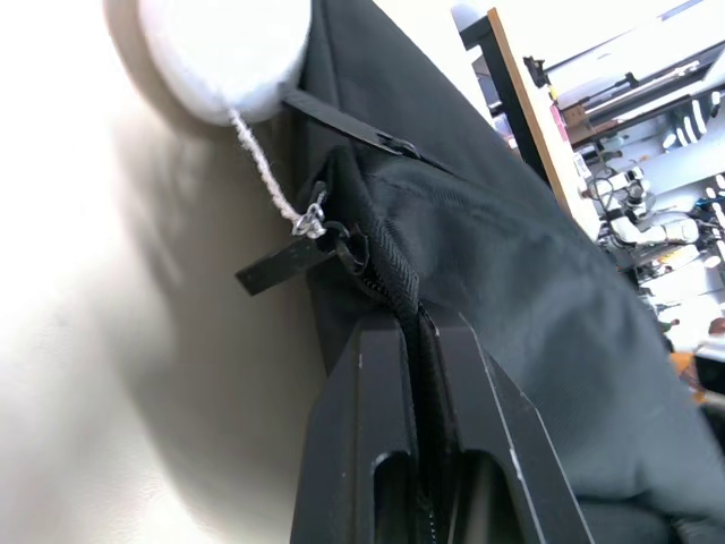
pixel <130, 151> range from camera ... 123 mm
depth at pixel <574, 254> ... 152 mm
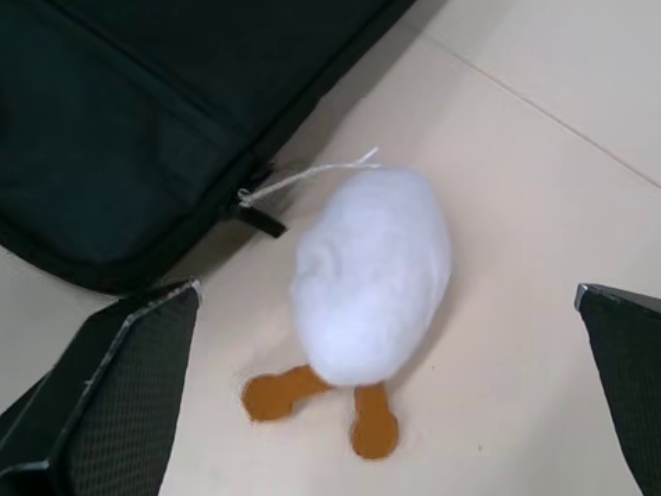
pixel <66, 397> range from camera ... 63 mm
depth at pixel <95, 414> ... 63 mm
